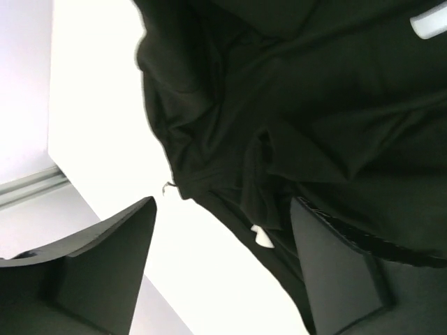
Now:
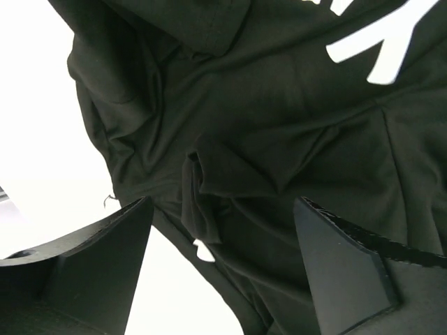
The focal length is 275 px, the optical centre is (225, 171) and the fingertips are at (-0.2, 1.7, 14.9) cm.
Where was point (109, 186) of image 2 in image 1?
[168, 173]
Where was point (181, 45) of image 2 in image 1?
[248, 31]
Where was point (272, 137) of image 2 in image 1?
[345, 121]
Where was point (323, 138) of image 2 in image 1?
[404, 122]
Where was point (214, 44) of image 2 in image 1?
[284, 27]
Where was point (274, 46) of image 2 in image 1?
[350, 25]
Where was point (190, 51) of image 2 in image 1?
[258, 35]
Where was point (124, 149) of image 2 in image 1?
[183, 138]
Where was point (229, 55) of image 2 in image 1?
[300, 37]
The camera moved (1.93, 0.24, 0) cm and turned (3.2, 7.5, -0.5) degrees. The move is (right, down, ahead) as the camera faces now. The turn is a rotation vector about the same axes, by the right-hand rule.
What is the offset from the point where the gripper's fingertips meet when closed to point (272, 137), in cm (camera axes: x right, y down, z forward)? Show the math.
In image 1: (345, 121)
Lens distortion: small
Without the rotation = (345, 121) rotated by (-3.2, -7.5, 0.5) degrees = (304, 140)
Parallax in x = 304 − 272 = 32 px
Pixels from centre = 304 − 225 = 79 px
Depth = (focal length × move right − pixels from centre × move ahead) ÷ parallax = (275 × 1.93 − 79 × 0) ÷ 32 = (530.75 − 0) ÷ 32 = 530.75 ÷ 32 = 16.6 cm
Right of the camera = (x − centre x) × depth ÷ focal length = (272 − 225) × 16.6 ÷ 275 = 2.8 cm
Down from the camera = (y − centre y) × depth ÷ focal length = (137 − 171) × 16.6 ÷ 275 = -2.1 cm
Offset = (right, down, depth) − fingertips = (2.8, -2.1, 16.6) − (-0.2, 1.7, 14.9) = (3.0, -3.8, 1.7) cm
Is that point where the fingertips would close? no
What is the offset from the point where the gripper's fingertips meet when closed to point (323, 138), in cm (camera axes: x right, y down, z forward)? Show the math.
In image 1: (404, 122)
Lens distortion: small
Without the rotation = (404, 122) rotated by (-3.2, -7.5, 0.5) degrees = (356, 142)
Parallax in x = 356 − 323 = 33 px
Pixels from centre = 356 − 225 = 131 px
Depth = (focal length × move right − pixels from centre × move ahead) ÷ parallax = (275 × 1.93 − 131 × 0) ÷ 33 = (530.75 − 0) ÷ 33 = 530.75 ÷ 33 = 16.1 cm
Right of the camera = (x − centre x) × depth ÷ focal length = (323 − 225) × 16.1 ÷ 275 = 5.7 cm
Down from the camera = (y − centre y) × depth ÷ focal length = (138 − 171) × 16.1 ÷ 275 = -1.9 cm
Offset = (right, down, depth) − fingertips = (5.7, -1.9, 16.1) − (-0.2, 1.7, 14.9) = (5.9, -3.6, 1.2) cm
Is that point where the fingertips would close? no
